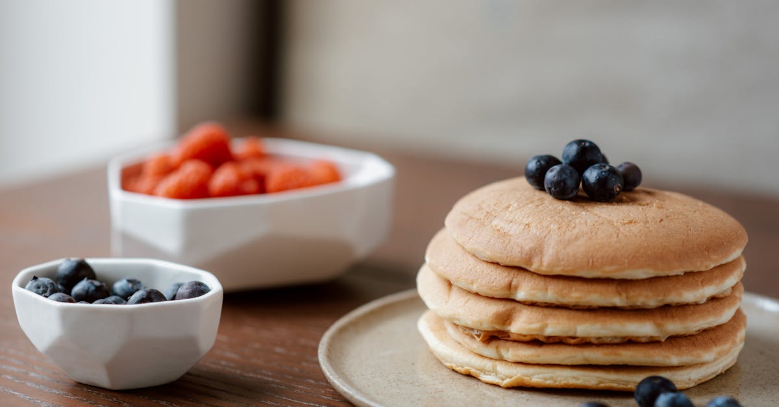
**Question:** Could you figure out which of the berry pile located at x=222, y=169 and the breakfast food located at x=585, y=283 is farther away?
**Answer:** the berry pile

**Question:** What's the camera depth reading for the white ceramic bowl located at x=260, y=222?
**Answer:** ~58.0 cm

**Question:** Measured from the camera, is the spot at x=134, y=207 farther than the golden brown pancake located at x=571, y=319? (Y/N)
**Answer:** Y

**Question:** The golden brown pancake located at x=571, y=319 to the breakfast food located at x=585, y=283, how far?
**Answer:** ~1.5 cm

